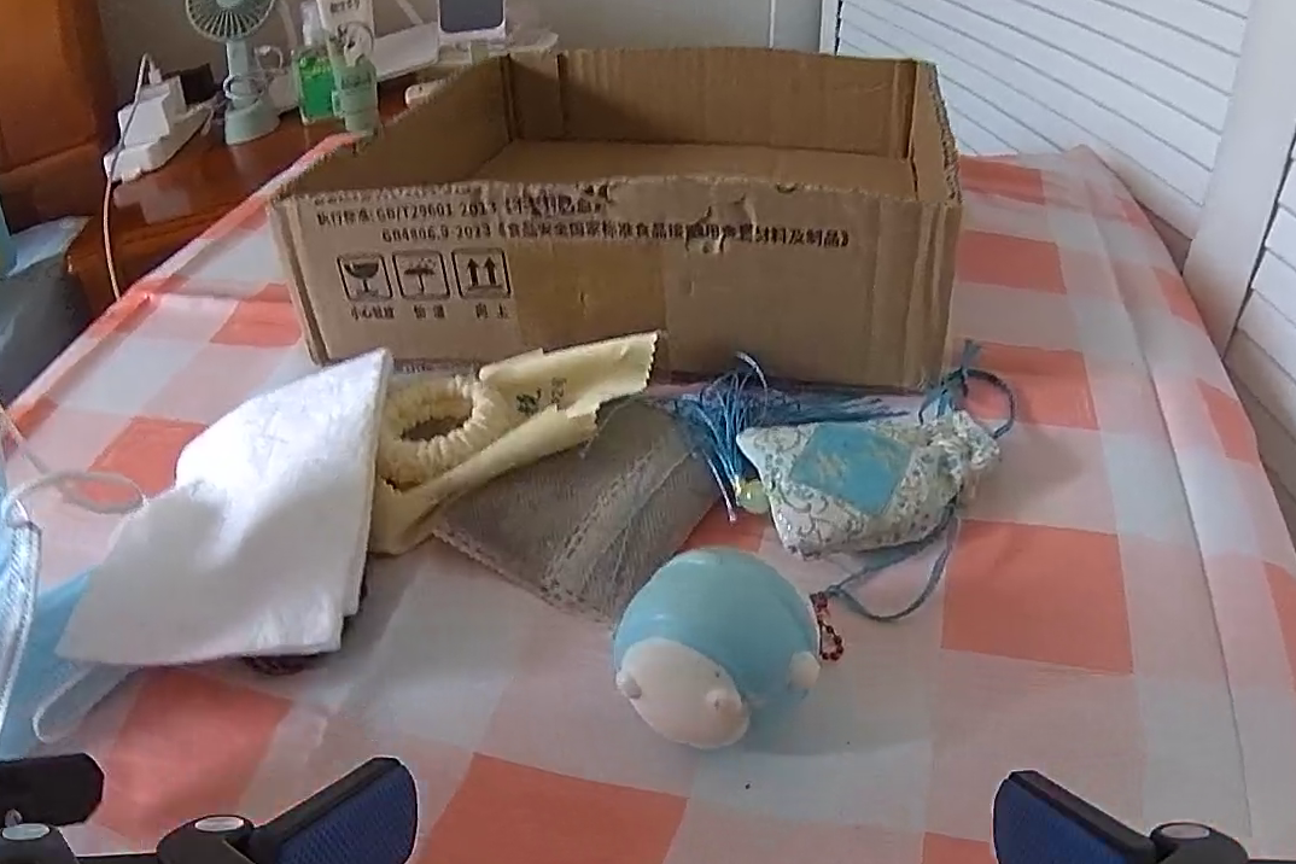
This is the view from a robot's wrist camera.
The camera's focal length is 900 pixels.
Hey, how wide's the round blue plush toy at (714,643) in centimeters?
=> 5 cm
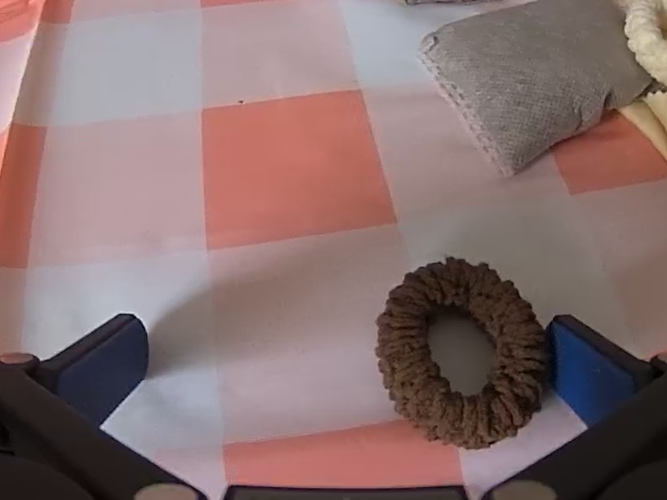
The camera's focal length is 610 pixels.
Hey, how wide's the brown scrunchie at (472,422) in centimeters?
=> 4 cm
